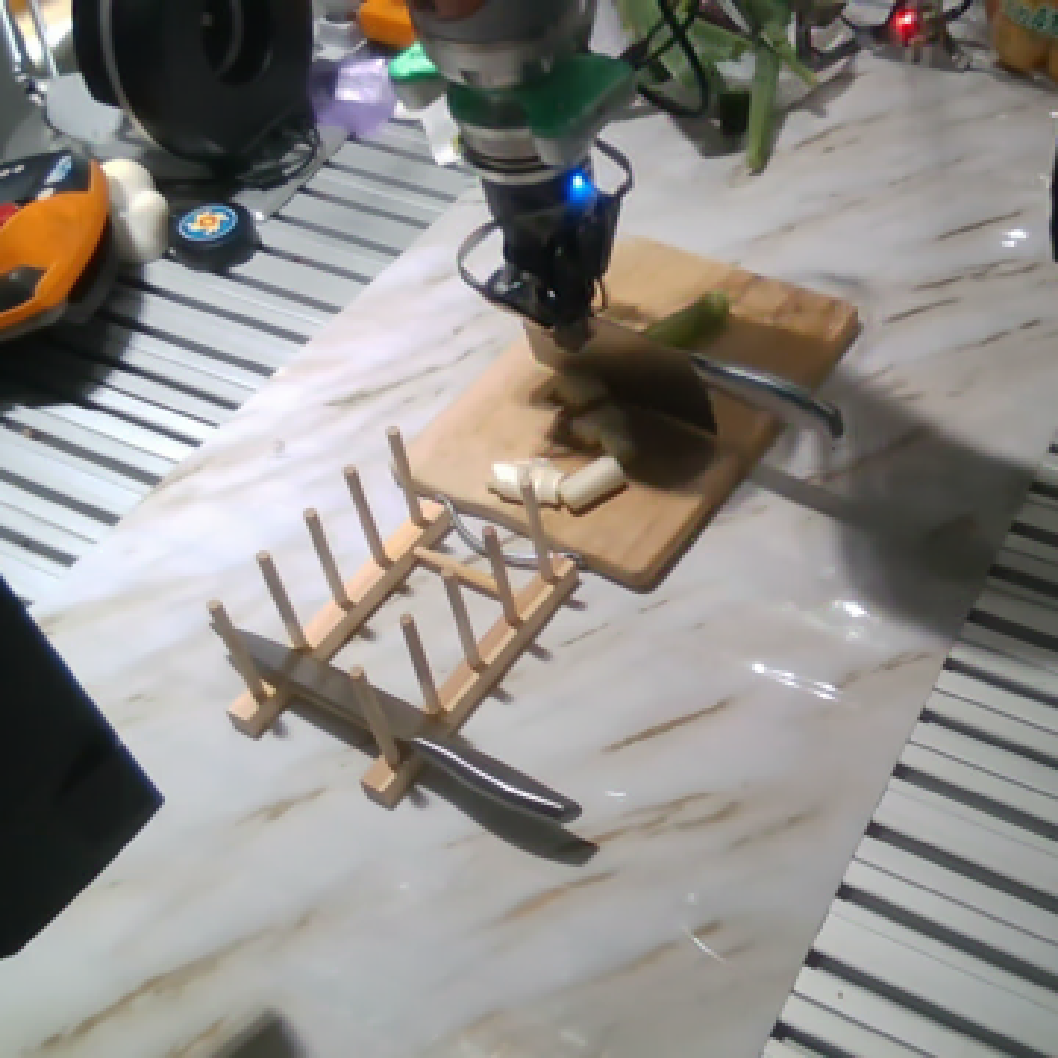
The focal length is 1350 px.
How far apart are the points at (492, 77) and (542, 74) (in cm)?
3.0
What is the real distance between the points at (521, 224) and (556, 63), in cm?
12.6
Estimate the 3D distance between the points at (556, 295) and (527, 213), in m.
0.088
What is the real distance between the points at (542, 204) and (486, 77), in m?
0.105
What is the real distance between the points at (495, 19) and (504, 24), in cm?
0.6
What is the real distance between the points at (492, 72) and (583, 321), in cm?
25.9
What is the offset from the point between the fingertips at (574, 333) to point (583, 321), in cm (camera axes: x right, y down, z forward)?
0.7, -0.8, -0.5
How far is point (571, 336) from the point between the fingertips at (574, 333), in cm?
2.1
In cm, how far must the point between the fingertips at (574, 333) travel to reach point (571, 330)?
2.6
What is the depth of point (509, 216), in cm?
89.3
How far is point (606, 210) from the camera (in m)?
0.975
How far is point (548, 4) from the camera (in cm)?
76.2
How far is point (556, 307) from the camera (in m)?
0.973
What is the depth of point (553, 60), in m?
0.794
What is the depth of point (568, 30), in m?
0.789
